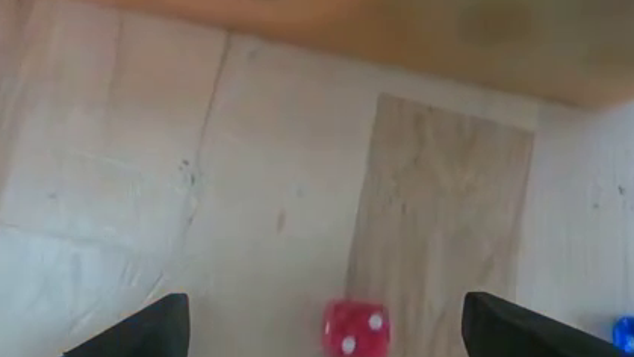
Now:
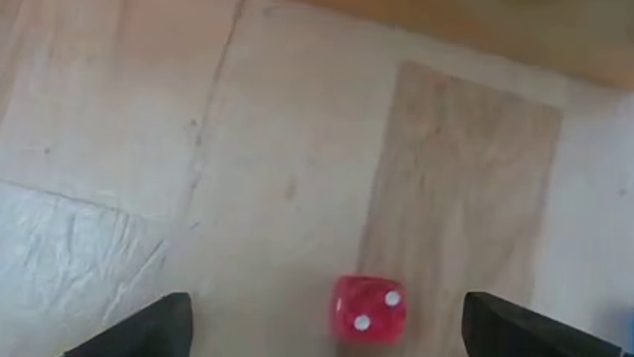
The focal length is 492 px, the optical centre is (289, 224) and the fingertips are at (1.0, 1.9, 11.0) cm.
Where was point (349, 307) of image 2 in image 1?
[337, 330]
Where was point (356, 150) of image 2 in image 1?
[339, 181]
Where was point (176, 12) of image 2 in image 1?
[166, 60]
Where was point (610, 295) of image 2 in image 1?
[587, 305]
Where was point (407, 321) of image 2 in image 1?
[392, 341]
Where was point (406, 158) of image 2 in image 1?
[387, 186]
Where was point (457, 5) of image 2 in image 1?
[429, 44]
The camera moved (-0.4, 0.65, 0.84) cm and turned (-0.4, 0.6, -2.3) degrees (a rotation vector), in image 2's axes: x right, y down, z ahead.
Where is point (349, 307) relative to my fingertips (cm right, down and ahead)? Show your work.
In image 1: (337, 330)
Lens distortion: small
Corrected for the turn = (337, 330) rotated by (0.4, -0.6, 2.3) degrees = (328, 328)
Parallax in x = 328 - 349 = -21 px
Pixels from centre = 328 - 289 = 39 px
Depth = (focal length * move right - pixels from centre * move ahead) / parallax = (492 * (-0.4) - 39 * 0.84) / (-21) = (-196.8 - 32.76) / (-21) = -229.56 / (-21) = 10.9 cm
Right of the camera = (x - centre x) * depth / focal length = (349 - 289) * 10.9 / 492 = 1.3 cm
Down from the camera = (y - centre y) * depth / focal length = (307 - 224) * 10.9 / 492 = 1.8 cm
Offset = (right, down, depth) - fingertips = (1.3, 1.8, 10.9) - (1.0, 1.9, 11.0) = (0.3, -0.1, -0.1) cm
Between the fingers? yes
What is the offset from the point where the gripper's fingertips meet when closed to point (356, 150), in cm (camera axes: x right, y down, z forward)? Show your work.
In image 1: (339, 181)
Lens distortion: small
Corrected for the turn = (339, 181) rotated by (0.4, -0.6, 2.3) degrees = (336, 180)
Parallax in y = 180 - 150 = 30 px
Pixels from centre = 180 - 224 = -44 px
Depth = (focal length * move down - pixels from centre * move ahead) / parallax = (492 * 0.65 - (-44) * 0.84) / 30 = (319.8 - (-36.96)) / 30 = 356.76 / 30 = 11.9 cm
Right of the camera = (x - centre x) * depth / focal length = (356 - 289) * 11.9 / 492 = 1.6 cm
Down from the camera = (y - centre y) * depth / focal length = (150 - 224) * 11.9 / 492 = -1.8 cm
Offset = (right, down, depth) - fingertips = (1.6, -1.8, 11.9) - (1.0, 1.9, 11.0) = (0.6, -3.7, 0.9) cm
Between the fingers? no
